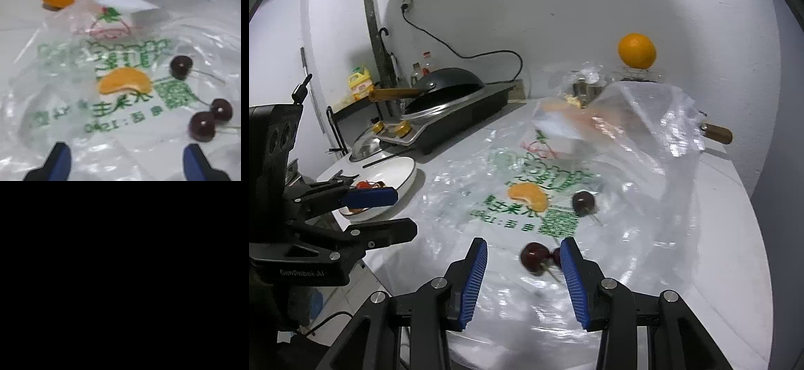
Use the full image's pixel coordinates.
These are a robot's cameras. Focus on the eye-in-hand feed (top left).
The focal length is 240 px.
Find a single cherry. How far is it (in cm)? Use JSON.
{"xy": [181, 66], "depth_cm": 27.8}
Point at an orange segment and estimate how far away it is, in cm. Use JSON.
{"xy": [125, 81], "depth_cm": 26.5}
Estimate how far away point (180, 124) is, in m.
0.238
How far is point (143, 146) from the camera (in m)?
0.219
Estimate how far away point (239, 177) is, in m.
0.191
